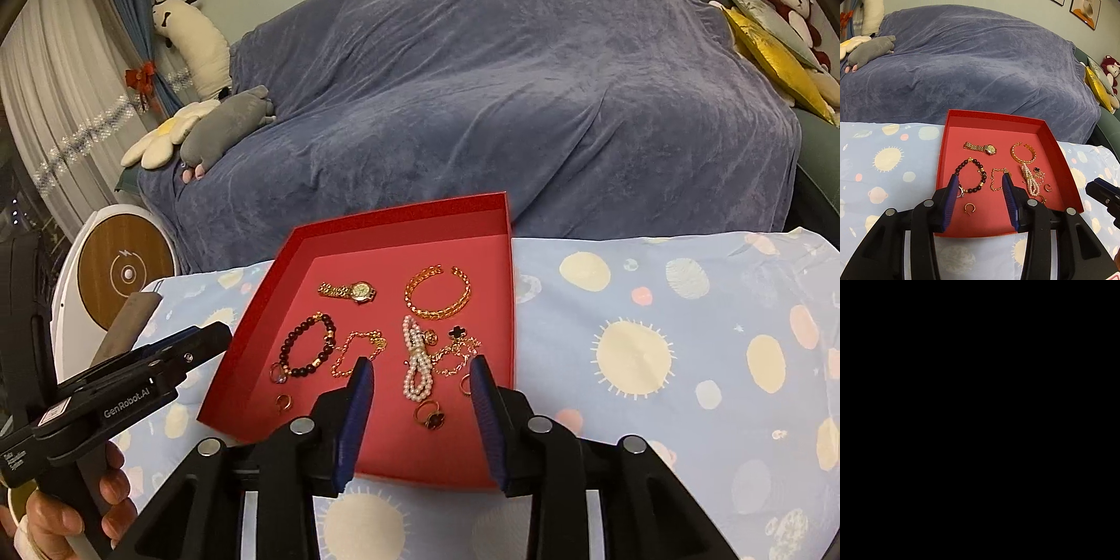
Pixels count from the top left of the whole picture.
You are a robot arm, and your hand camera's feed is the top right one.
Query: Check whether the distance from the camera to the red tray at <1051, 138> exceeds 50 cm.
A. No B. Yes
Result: A
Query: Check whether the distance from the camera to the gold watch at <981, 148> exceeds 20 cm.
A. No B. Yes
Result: B
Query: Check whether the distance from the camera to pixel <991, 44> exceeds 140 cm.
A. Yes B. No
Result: B
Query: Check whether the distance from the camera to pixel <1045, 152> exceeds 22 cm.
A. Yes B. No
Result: A
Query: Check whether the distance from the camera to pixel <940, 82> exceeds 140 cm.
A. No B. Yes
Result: A
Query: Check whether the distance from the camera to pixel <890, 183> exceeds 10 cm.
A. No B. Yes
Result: B
